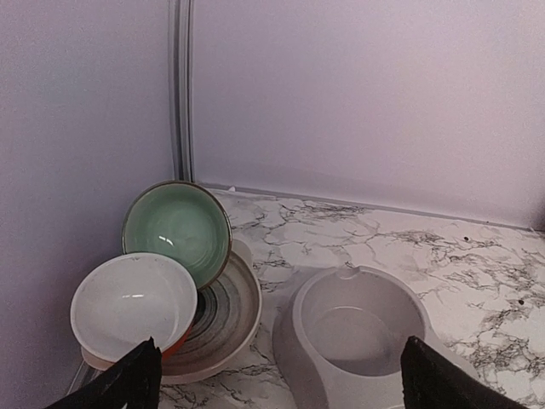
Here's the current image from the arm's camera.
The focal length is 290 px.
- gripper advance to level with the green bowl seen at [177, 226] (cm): 21
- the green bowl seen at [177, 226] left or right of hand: left
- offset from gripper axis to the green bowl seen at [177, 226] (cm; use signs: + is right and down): (-11, 6)
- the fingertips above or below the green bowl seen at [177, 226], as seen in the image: below
